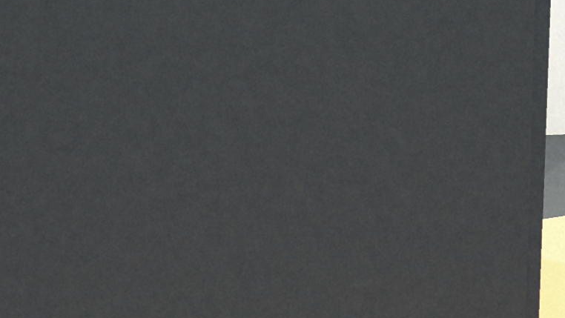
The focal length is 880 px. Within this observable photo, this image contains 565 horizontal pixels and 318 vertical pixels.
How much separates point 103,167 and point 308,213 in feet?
0.432

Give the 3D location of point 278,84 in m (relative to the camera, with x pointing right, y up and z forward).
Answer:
(-0.002, 0.045, 0.525)

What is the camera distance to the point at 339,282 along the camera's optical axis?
22.45 inches

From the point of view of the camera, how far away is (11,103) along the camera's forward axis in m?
0.537

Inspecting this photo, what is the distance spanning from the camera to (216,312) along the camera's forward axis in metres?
0.583

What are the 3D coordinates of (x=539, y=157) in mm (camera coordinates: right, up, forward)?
(157, 1, 534)

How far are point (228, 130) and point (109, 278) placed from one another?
0.435ft

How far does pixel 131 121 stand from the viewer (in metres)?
0.538

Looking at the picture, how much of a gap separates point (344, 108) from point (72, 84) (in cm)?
16.5

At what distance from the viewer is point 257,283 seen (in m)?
0.573

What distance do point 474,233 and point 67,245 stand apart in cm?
26.2

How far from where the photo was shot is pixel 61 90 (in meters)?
0.533

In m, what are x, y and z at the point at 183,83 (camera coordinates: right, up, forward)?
(-0.060, 0.045, 0.527)

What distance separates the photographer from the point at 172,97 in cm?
53.1

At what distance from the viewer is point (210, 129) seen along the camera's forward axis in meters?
0.537

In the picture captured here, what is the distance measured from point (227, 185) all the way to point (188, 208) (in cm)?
3.0

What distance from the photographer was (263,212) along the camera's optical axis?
0.555 m
